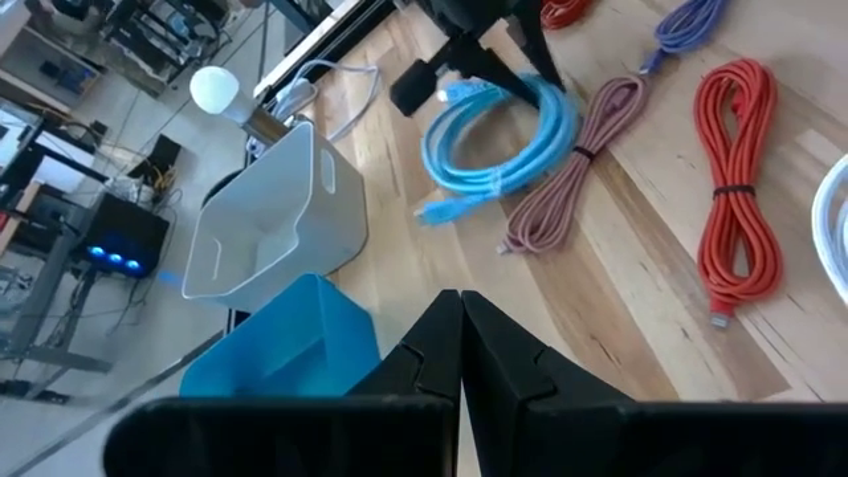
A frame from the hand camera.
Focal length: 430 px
* **the teal plastic bin near (x=272, y=347) lateral displacement from the gripper axis (cm; use signs: + is left):** +16
* **Image-frame vertical shift to point the fingers at the teal plastic bin near (x=272, y=347):** down
* **TCP to the teal plastic bin near (x=272, y=347) along tool axis (cm):** 25
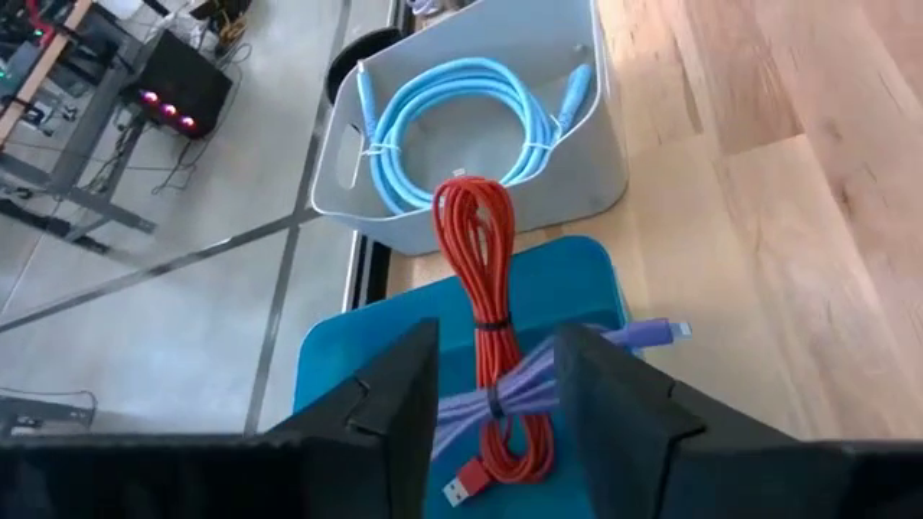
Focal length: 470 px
* **the blue bin near (x=577, y=281) lateral displacement from the gripper axis (cm; use signs: + is left):** -4
* **TCP to the blue bin near (x=577, y=281) along tool axis (cm):** 11
